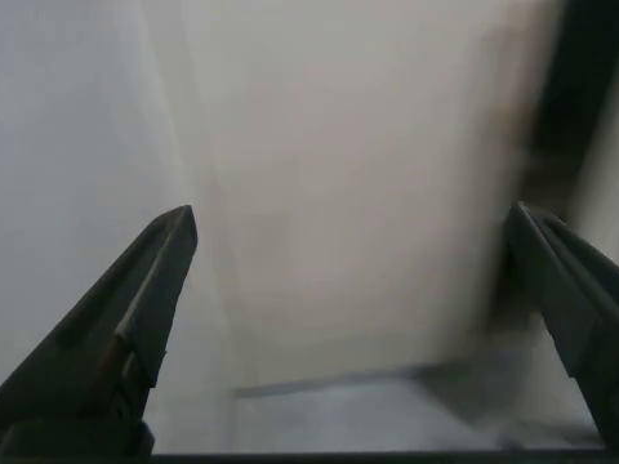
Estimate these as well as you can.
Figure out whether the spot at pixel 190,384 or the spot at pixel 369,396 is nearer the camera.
the spot at pixel 190,384
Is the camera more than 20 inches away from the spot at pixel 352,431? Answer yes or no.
yes
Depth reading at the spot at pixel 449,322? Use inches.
28.7 inches
